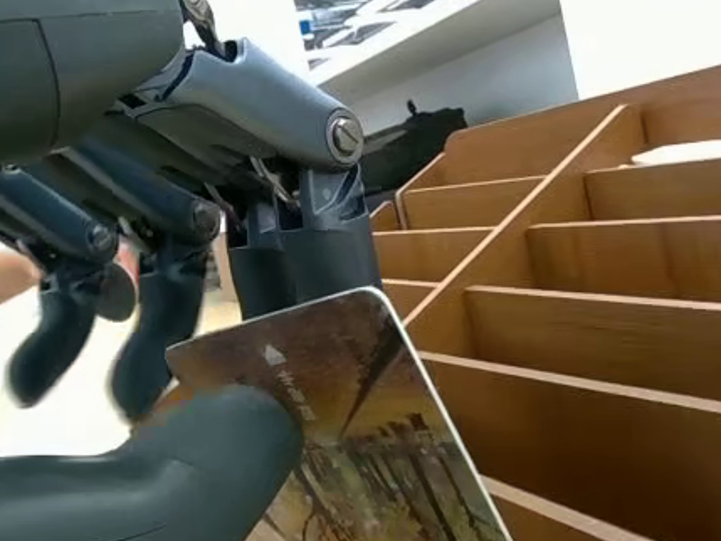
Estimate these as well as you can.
Question: Estimate the depth separation of point (622, 32) relative to point (686, 357).
Answer: 0.355 meters, approximately.

Question: Point (447, 341) or point (621, 56), farther from camera?
Answer: Point (621, 56).

Question: Please estimate how far point (622, 32) lies from point (447, 341).
Answer: Close to 0.381 meters.

Question: How far apart are point (686, 357) and point (621, 56) in real space, point to point?
Answer: roughly 0.403 meters

